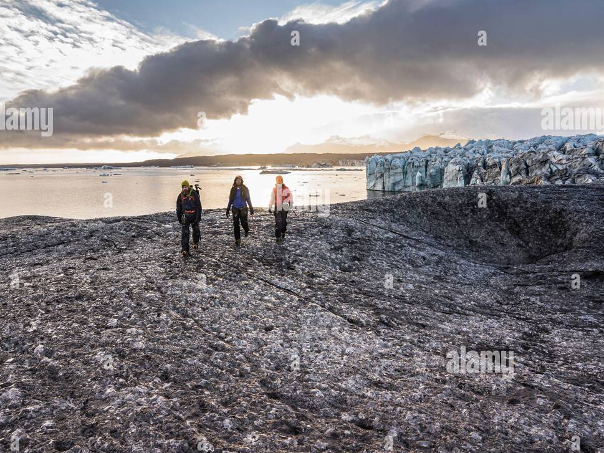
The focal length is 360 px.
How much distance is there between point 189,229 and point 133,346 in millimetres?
6945

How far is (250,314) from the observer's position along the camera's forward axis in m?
11.3

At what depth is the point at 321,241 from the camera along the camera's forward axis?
60.3ft

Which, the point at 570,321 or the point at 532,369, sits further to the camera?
the point at 570,321

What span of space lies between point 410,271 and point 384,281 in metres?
2.16

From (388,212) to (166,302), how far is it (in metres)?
17.3

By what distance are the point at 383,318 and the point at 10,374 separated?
996cm

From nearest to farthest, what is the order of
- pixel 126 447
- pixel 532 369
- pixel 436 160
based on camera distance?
pixel 126 447, pixel 532 369, pixel 436 160

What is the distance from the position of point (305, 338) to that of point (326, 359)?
3.75 feet

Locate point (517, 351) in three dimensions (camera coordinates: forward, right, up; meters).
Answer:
(10.08, 5.97, -3.48)

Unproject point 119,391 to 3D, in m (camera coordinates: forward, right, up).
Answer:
(7.39, -3.80, -3.42)

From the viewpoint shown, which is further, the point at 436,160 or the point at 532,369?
the point at 436,160

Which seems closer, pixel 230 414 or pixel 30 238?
pixel 230 414

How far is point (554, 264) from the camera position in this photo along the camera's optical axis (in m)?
18.0

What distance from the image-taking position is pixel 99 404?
6.98 meters

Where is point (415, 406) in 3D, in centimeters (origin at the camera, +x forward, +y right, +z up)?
(739, 232, -369)

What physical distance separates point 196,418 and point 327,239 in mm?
12711

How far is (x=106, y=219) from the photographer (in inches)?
865

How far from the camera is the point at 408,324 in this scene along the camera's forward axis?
1152cm

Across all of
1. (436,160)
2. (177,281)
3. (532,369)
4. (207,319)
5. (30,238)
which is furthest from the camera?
(436,160)

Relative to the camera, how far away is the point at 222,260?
50.5 feet

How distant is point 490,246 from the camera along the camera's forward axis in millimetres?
22709

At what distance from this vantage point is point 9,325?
9.77 metres
